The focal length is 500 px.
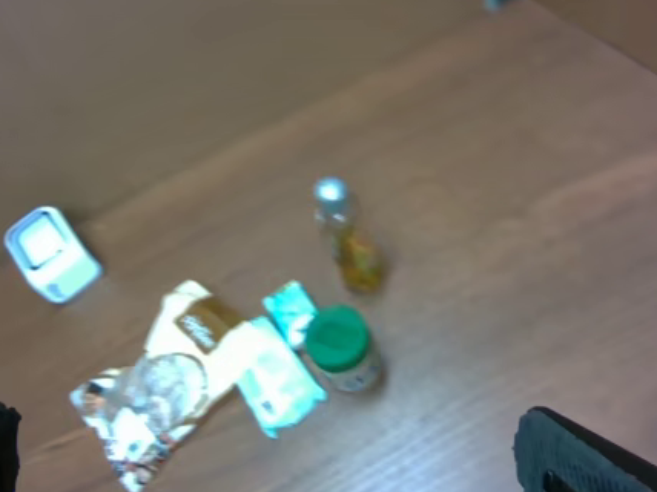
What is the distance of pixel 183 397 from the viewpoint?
0.55 m

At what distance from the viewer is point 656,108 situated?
0.65 metres

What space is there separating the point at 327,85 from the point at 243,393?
0.51 metres

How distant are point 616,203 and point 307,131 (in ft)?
1.42

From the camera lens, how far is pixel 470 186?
657mm

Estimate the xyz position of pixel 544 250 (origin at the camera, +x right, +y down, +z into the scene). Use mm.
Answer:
(239, 5, 582)

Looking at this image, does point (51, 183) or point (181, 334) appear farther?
point (51, 183)

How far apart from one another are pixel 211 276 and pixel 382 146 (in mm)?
311

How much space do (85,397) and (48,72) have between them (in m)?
0.43

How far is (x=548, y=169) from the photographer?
64.2cm

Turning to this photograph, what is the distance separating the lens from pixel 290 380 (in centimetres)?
54.8

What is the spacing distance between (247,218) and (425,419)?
374 millimetres

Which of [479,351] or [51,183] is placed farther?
[51,183]

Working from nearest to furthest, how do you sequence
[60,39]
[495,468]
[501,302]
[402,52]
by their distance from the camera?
[495,468]
[501,302]
[60,39]
[402,52]

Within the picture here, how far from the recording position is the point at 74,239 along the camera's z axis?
0.71 meters

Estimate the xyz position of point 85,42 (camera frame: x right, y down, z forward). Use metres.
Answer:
(-0.322, -0.271, 0.628)

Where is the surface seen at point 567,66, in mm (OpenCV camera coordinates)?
(331, -251, 729)

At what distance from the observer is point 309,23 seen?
0.73 m

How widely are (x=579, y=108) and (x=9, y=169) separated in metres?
0.82

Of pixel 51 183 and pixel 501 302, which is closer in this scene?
pixel 501 302

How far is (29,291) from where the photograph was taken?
2.503ft

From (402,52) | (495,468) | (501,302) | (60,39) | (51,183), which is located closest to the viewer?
(495,468)

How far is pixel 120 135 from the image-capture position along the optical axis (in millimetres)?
743
